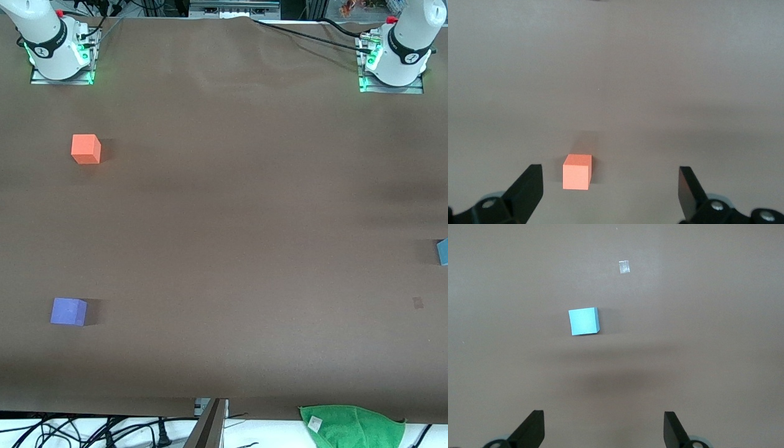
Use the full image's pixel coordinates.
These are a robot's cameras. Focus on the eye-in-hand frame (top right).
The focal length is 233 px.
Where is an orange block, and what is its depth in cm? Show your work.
Location: (577, 172)
Edges: (576, 189), (577, 153)
Apparent size = √((577 - 576)² + (189 - 153)²) = 36 px
True size ≈ 8.4 cm
Depth = focal length · true size / apparent size = 233 · 8.4 / 36 = 54.4 cm
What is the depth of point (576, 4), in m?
0.535
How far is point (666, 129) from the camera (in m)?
0.594
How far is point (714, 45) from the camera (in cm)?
56.1
